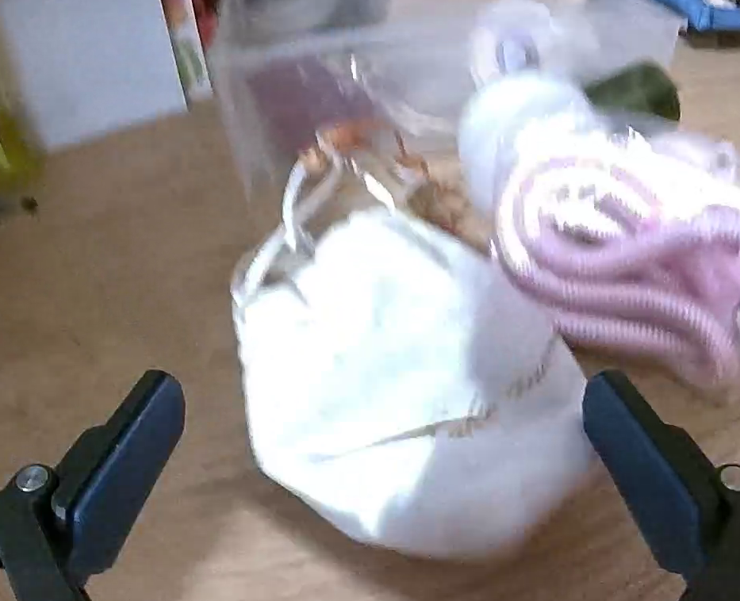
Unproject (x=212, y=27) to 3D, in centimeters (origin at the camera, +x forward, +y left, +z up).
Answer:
(29.5, 11.5, 19.1)

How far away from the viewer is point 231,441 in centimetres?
15.5

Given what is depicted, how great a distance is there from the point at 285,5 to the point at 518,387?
310 millimetres

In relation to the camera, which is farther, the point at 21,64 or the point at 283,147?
the point at 21,64

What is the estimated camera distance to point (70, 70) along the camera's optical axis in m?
0.26

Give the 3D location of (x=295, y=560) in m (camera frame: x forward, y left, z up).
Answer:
(0.129, 0.022, -0.078)

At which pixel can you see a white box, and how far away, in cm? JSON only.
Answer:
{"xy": [84, 41], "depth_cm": 25.1}

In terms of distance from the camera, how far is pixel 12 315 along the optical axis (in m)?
0.20

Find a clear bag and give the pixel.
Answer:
[639,263]

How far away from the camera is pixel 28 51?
0.787 feet

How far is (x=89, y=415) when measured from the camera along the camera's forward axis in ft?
0.53

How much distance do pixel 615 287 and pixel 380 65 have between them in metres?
0.14

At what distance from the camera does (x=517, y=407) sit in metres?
0.11

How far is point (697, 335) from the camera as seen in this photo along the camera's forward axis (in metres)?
0.13

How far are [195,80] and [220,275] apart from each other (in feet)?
0.63

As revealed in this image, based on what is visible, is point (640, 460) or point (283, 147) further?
point (283, 147)

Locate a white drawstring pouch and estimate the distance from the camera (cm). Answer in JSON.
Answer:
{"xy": [401, 399], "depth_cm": 11.4}

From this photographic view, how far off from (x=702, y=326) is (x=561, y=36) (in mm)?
156

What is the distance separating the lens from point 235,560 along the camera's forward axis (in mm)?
129
